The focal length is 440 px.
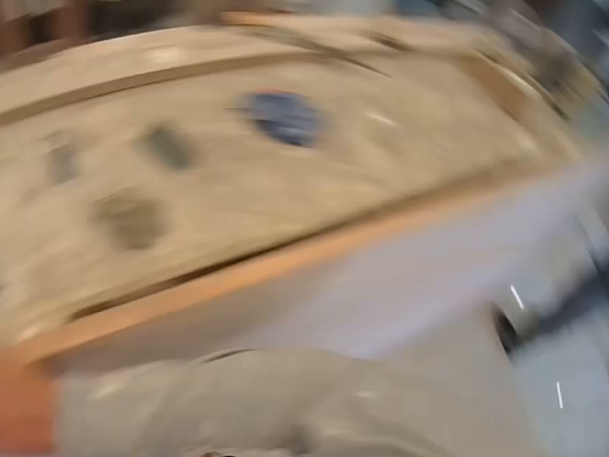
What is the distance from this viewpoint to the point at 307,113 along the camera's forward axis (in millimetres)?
958

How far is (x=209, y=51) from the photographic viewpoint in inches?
37.08

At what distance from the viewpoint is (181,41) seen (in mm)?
927

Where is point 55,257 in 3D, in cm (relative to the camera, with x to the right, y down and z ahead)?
(-39.8, 3.9, 61.4)

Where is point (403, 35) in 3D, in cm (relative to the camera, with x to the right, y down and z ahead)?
(34.1, -60.0, 124.5)

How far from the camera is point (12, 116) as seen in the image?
71.1 centimetres

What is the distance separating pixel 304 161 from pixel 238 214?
20.6 cm

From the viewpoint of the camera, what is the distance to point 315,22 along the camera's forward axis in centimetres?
113.3

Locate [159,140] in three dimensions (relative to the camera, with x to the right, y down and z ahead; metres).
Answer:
(-0.272, -0.176, 0.796)

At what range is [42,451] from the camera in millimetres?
231

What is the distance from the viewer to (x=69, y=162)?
717 mm

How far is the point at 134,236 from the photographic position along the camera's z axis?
26.85 inches

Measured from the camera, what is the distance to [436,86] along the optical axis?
120.3 centimetres
